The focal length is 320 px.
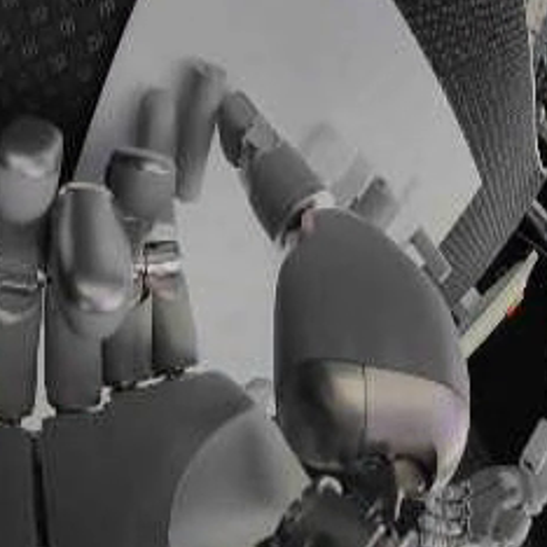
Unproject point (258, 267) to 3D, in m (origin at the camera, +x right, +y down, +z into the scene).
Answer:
(-0.010, -0.003, 0.214)

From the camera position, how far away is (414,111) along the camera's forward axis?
0.635 feet

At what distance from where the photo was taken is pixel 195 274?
18.9 cm

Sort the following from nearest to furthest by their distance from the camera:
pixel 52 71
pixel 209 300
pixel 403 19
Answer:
pixel 52 71 < pixel 403 19 < pixel 209 300

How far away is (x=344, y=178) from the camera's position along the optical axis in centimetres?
18.9

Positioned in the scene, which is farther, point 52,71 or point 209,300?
point 209,300

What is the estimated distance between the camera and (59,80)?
90 mm

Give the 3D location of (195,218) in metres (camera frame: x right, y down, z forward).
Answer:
(-0.041, -0.023, 0.161)

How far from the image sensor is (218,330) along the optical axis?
243 millimetres

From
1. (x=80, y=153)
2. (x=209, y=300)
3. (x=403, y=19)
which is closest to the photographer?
(x=80, y=153)

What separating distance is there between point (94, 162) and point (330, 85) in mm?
120

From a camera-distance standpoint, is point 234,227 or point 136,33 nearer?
point 136,33

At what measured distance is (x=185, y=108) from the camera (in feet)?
0.379

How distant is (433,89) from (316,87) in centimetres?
10.6

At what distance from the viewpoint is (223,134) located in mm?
116

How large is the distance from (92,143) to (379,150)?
0.175 meters

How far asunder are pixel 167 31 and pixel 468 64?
231 mm

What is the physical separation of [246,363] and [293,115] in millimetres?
208

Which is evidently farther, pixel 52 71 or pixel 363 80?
pixel 363 80

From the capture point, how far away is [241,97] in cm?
11.6

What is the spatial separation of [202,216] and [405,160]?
0.155 m

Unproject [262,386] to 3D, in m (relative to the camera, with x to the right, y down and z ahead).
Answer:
(-0.009, 0.101, 0.346)

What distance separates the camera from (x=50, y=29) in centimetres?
7.7
